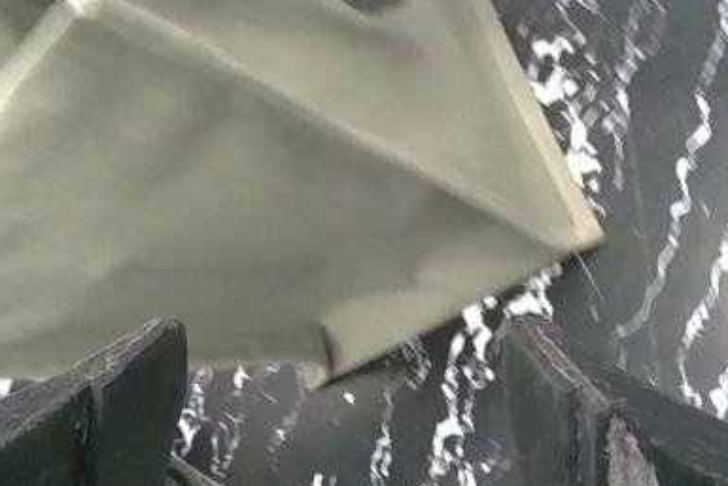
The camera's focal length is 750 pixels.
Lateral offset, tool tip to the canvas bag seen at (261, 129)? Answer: Approximately 3.0 centimetres left.
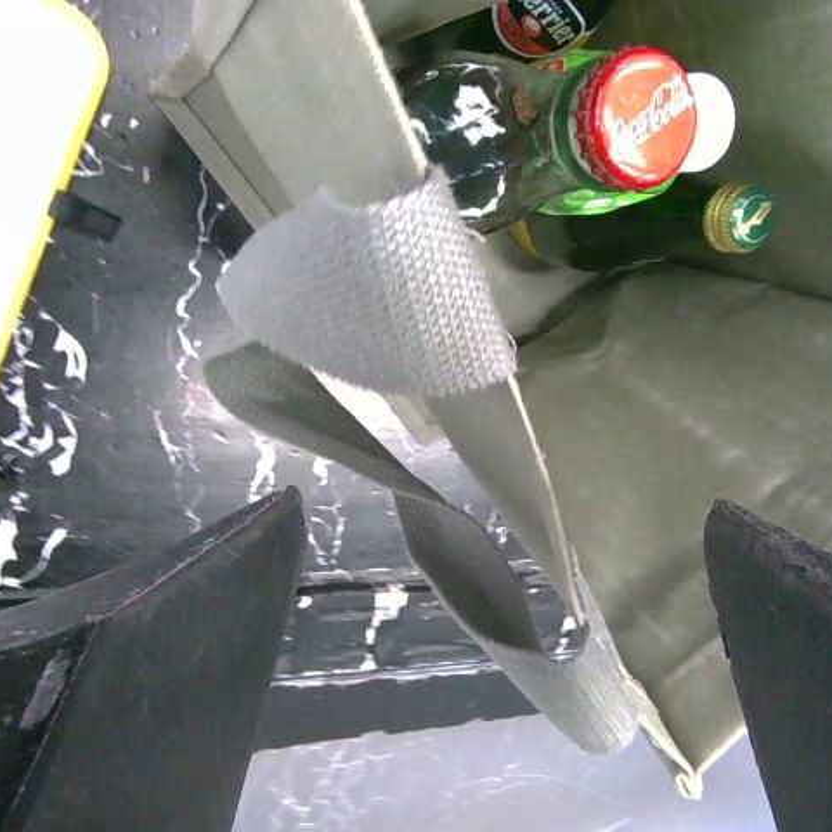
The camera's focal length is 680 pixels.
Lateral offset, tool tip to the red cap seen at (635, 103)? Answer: Approximately 2.6 centimetres right.
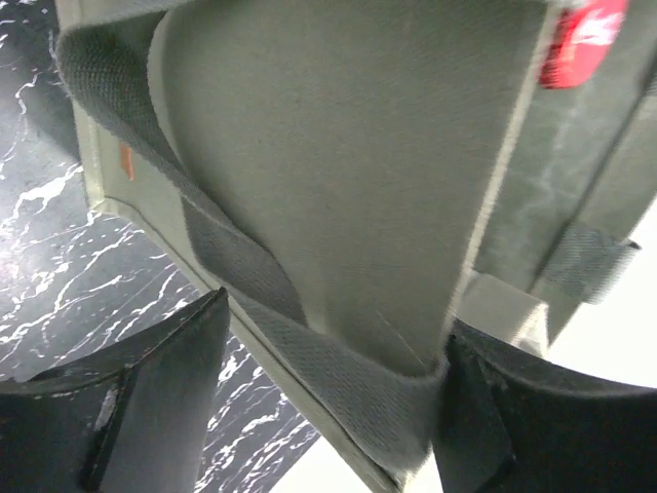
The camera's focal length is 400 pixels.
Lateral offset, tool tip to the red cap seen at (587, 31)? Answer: Approximately 6.4 centimetres right.
